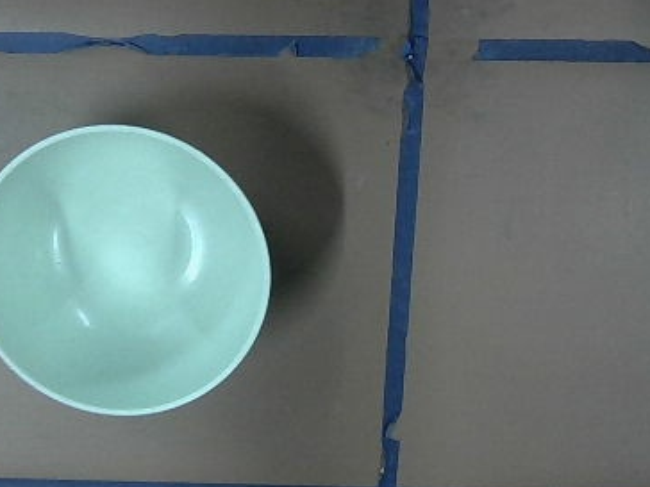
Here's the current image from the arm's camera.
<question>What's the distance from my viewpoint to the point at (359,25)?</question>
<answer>Roughly 384 millimetres</answer>
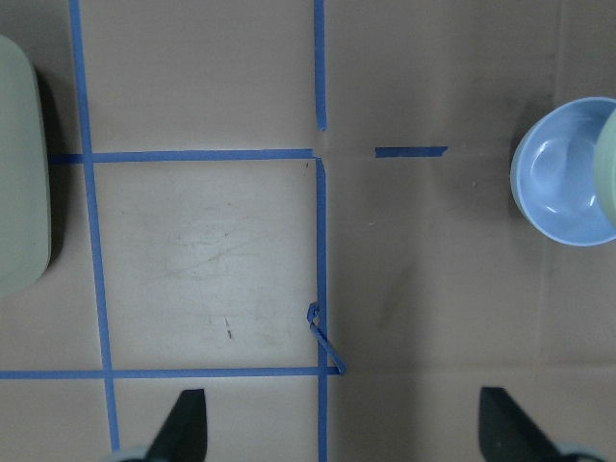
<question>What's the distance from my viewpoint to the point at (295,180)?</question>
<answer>Roughly 460 millimetres</answer>
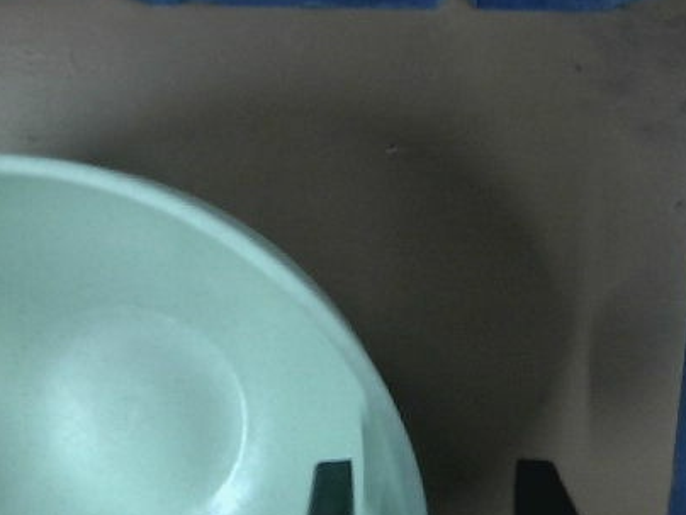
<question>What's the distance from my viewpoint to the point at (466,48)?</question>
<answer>Roughly 163 millimetres</answer>
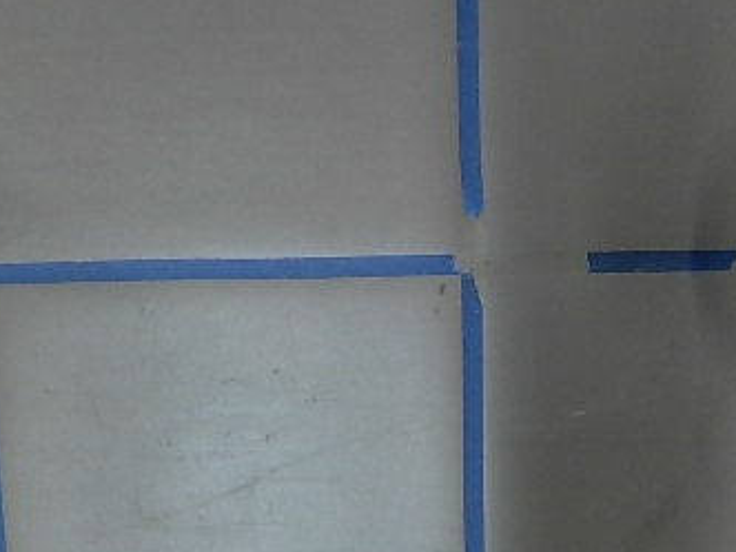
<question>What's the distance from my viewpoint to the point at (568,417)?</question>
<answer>Roughly 491 millimetres</answer>
